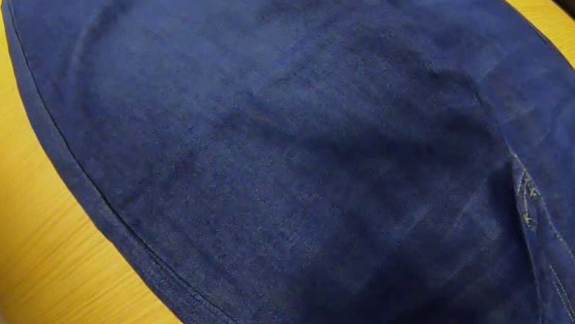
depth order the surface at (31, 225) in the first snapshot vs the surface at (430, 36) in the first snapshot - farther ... the surface at (430, 36) in the first snapshot
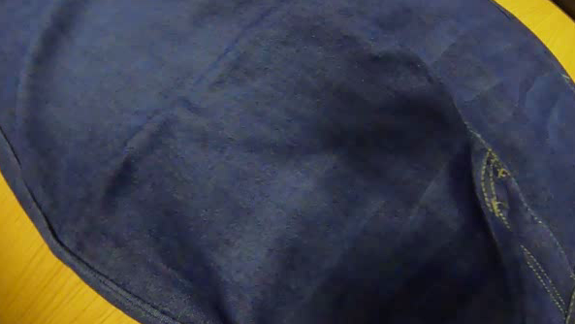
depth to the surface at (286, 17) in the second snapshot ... 0.14 m
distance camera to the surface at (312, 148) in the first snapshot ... 0.13 m
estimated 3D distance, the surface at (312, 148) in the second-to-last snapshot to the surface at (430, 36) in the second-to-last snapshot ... 0.11 m
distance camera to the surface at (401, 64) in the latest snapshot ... 0.14 m
